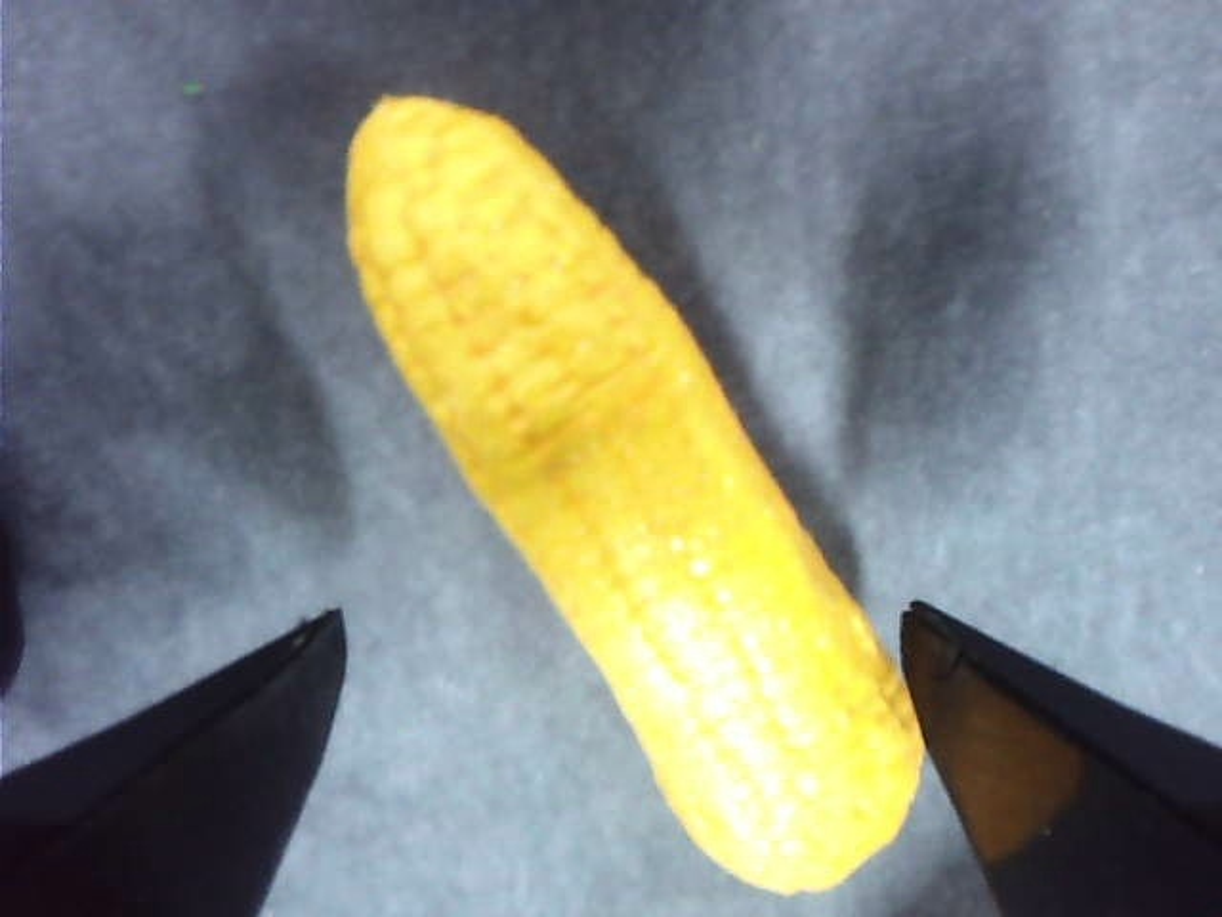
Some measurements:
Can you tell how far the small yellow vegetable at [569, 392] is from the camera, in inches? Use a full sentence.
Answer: In this image, the depth of the small yellow vegetable at [569, 392] is roughly 4.6 inches.
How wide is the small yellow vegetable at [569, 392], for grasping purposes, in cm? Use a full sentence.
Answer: The small yellow vegetable at [569, 392] has a width of 3.7 centimeters.
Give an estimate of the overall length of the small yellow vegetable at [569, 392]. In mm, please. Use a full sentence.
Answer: In real life, the small yellow vegetable at [569, 392] is about 133 millimeters long.
